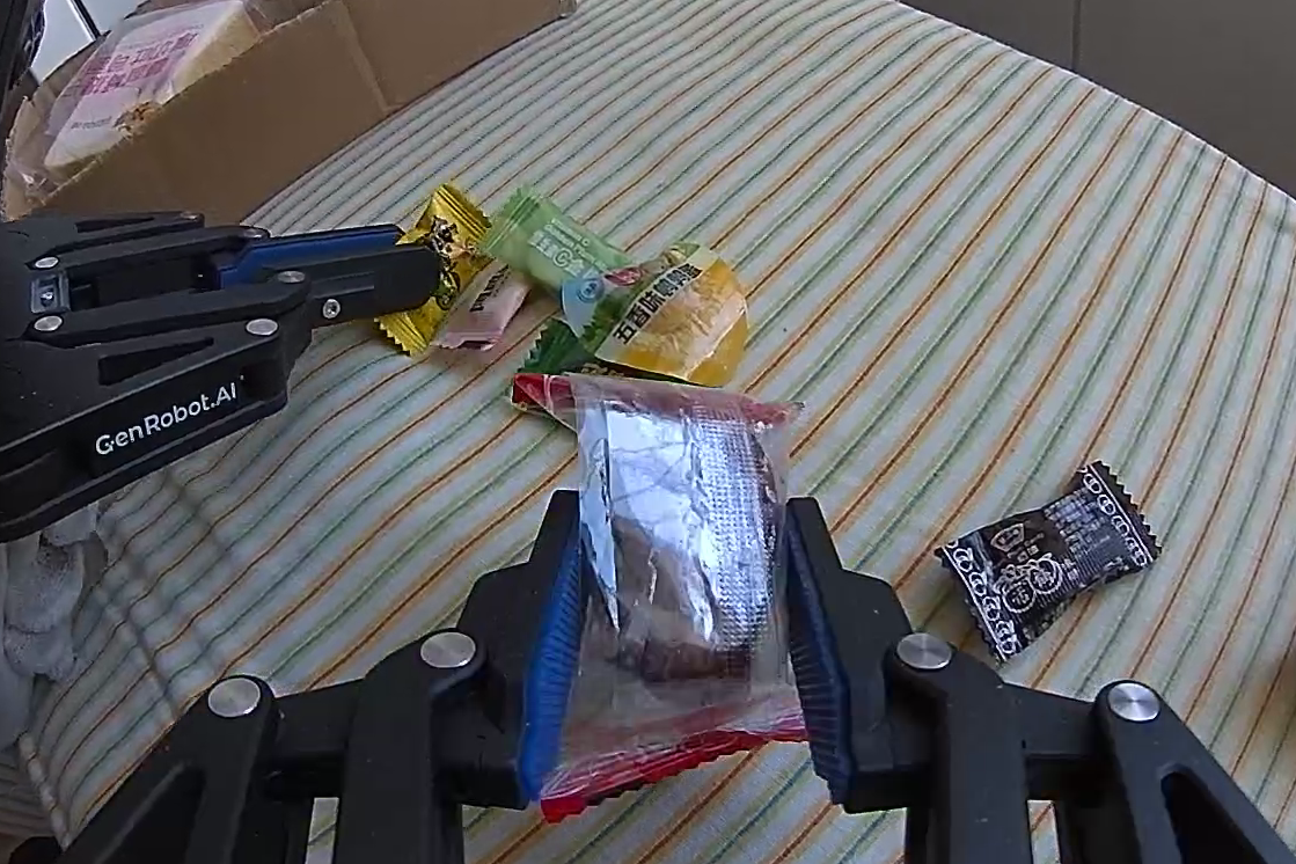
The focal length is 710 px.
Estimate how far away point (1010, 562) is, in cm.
12.9
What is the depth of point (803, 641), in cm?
9.0
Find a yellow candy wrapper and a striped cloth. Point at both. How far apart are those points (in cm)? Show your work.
Yellow candy wrapper: at (667, 317), depth ~ 16.5 cm
Striped cloth: at (1002, 276), depth ~ 17.8 cm
Difference in the image plane ~ 9.1 cm
Depth difference = 17.8 - 16.5 = 1.3 cm
Distance = sqrt(difference in the image plane**2 + depth difference**2) = sqrt(9.1**2 + 1.3**2) = 9.2 cm
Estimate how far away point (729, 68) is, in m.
0.245
